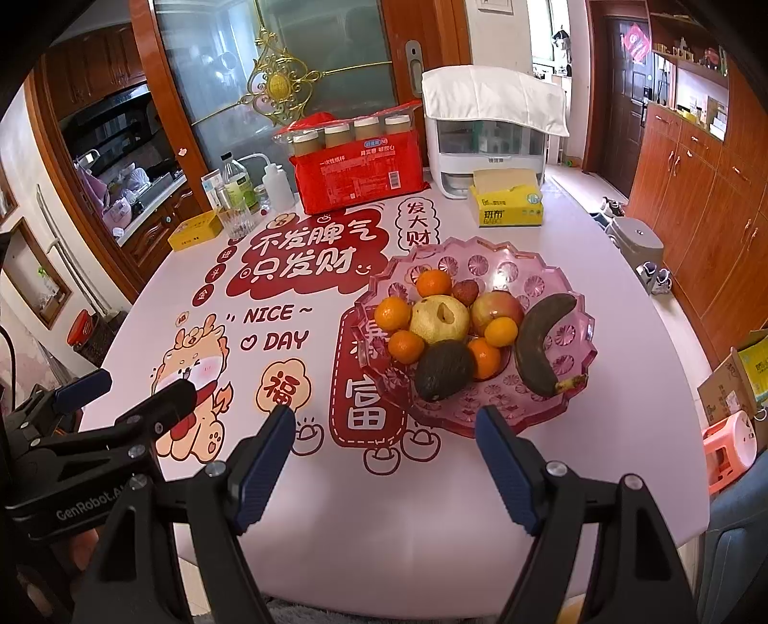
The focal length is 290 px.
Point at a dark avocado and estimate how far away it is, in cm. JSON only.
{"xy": [443, 369], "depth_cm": 27.0}
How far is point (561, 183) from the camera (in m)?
2.052
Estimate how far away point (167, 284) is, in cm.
58.9
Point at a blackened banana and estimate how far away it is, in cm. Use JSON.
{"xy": [539, 347], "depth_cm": 26.8}
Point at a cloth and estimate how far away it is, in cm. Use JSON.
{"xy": [496, 96], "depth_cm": 38.4}
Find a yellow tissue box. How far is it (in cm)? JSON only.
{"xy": [506, 199], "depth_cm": 47.4}
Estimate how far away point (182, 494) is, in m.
0.062
